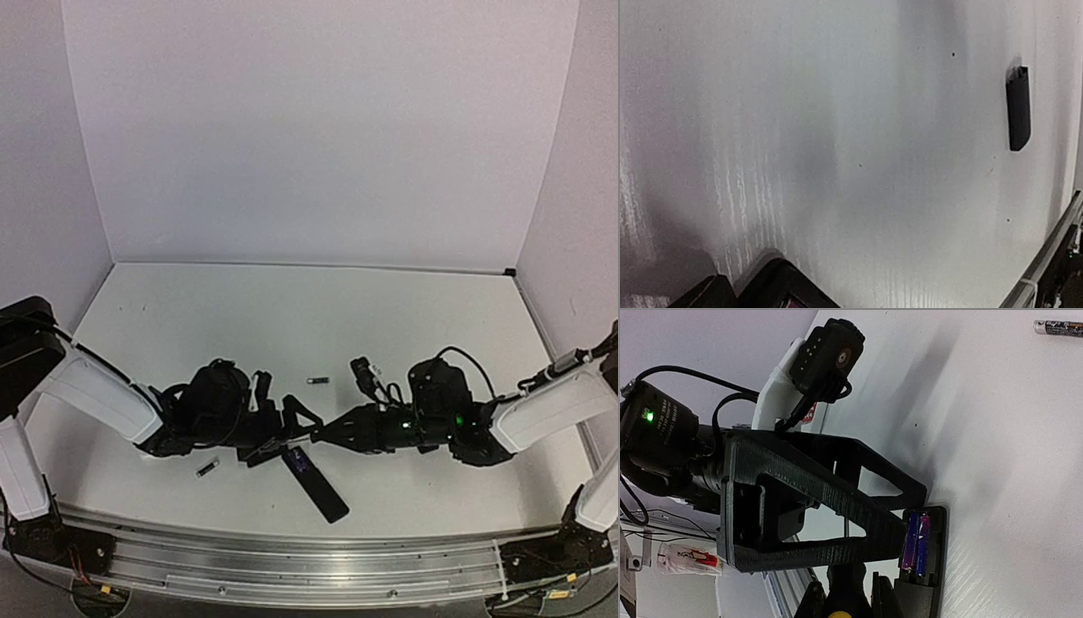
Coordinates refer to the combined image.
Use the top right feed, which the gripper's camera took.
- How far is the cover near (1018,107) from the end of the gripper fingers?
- 8.3 in
